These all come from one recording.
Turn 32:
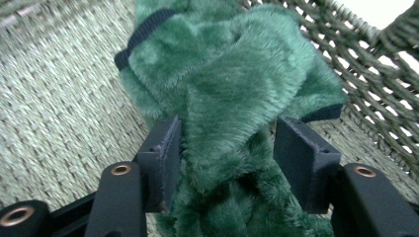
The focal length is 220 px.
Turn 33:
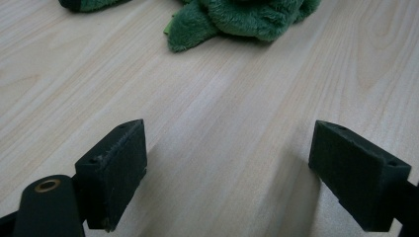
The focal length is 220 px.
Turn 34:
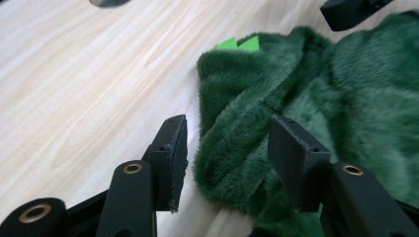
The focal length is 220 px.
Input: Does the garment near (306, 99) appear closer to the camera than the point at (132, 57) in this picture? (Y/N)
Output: Y
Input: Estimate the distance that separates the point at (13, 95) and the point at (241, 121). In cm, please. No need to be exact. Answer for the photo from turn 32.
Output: 20
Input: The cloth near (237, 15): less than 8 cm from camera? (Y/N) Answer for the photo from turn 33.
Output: N
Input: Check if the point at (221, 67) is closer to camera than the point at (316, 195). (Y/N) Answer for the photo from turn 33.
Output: N
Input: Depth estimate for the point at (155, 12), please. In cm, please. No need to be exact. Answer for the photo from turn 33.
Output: 16
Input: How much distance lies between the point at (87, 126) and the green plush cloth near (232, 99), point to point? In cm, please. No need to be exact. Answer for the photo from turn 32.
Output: 13
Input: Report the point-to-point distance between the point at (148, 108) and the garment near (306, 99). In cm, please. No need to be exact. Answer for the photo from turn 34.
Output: 11
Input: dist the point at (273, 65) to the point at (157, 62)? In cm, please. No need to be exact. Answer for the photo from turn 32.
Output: 6
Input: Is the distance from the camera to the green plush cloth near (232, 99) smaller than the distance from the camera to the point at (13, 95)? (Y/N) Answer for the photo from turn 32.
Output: Y
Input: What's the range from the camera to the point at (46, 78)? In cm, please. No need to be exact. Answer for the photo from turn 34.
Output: 17
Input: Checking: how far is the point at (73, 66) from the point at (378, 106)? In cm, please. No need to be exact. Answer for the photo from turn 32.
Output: 24
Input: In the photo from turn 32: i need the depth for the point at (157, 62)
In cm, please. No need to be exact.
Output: 12
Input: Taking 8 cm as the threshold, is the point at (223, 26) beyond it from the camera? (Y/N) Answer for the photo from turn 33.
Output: Y
